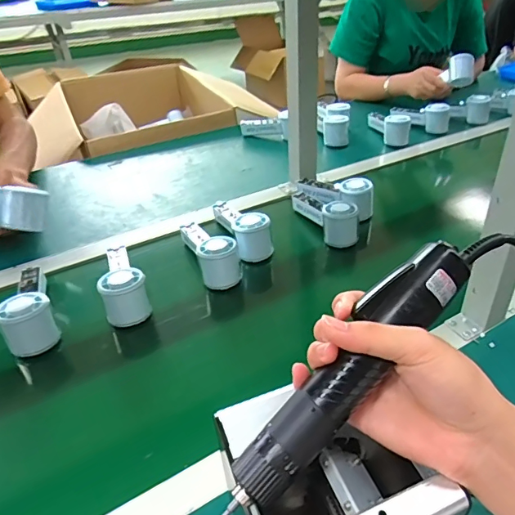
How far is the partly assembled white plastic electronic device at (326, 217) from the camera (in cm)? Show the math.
Endpoints: (293, 208), (359, 222)
Physical span ≈ 11.5 cm
Apparent span = √((359 - 293)² + (222 - 208)²) = 67 px
Focal length ≈ 460 px
Distance = focal length · physical span / apparent span = 460 · 11.5 / 67 = 79.0 cm
